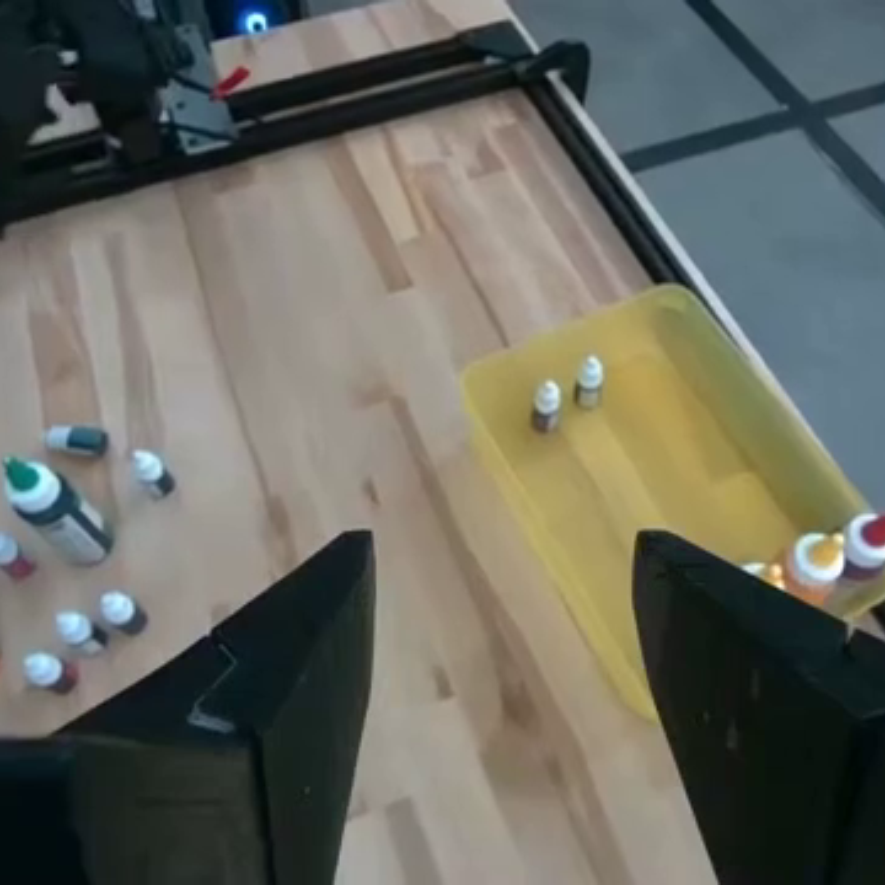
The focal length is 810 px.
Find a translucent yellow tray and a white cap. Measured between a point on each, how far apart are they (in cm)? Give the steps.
Translucent yellow tray: at (692, 458), depth ≈ 57.9 cm
White cap: at (43, 667), depth ≈ 47.2 cm
Gap across the image ≈ 43.4 cm
Depth gap = 57.9 − 47.2 = 10.7 cm
Distance = √(gap across the image² + depth gap²) = √(43.4² + 10.7²) = 44.7 cm
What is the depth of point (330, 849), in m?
0.084
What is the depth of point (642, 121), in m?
2.044
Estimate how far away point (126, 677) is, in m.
0.507
